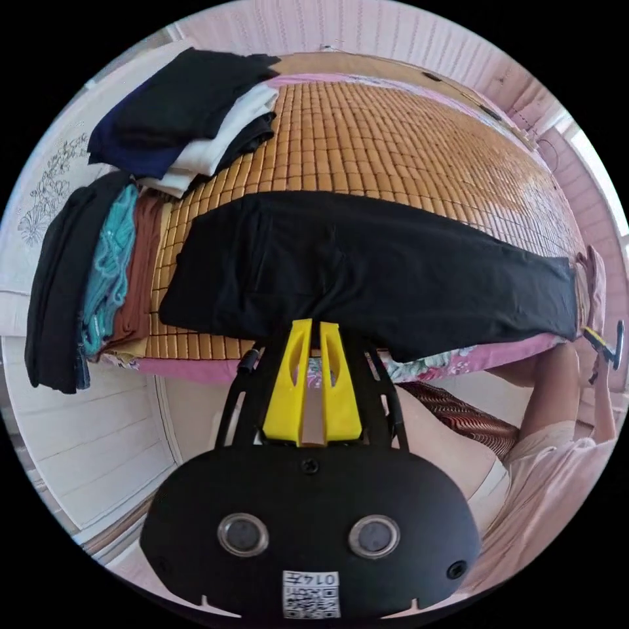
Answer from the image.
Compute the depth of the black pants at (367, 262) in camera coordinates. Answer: 249 mm
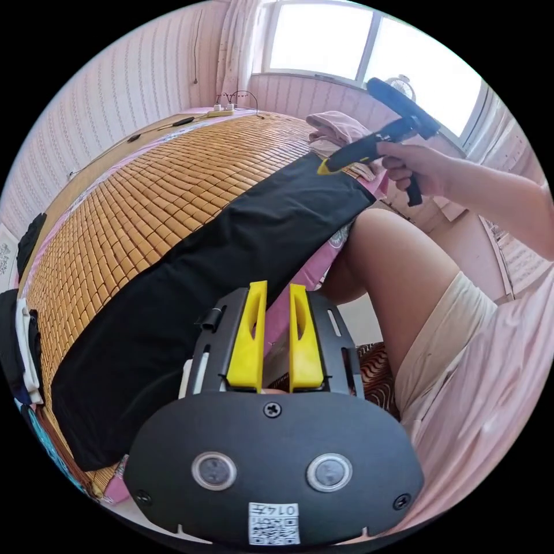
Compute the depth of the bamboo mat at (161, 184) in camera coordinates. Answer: 372 mm
